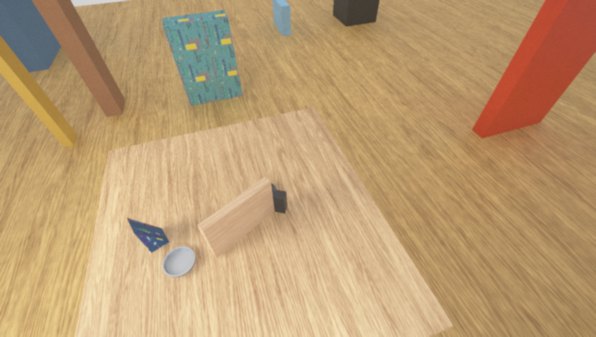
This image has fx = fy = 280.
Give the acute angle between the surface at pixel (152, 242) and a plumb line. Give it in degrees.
0

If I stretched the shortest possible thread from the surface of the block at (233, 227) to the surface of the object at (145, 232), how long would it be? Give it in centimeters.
10.9

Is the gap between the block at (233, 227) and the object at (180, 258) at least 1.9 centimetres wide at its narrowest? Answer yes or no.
Yes.

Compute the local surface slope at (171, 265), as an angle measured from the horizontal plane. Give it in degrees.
1

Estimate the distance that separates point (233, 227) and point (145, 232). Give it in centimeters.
19.3

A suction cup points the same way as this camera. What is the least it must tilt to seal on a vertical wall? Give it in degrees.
47

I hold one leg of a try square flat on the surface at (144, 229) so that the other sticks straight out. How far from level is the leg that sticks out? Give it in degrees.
26

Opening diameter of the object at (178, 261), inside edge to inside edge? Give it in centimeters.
6.3

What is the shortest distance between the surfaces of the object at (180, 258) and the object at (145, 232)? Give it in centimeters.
3.3

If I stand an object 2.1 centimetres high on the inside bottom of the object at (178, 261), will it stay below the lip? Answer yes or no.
No.

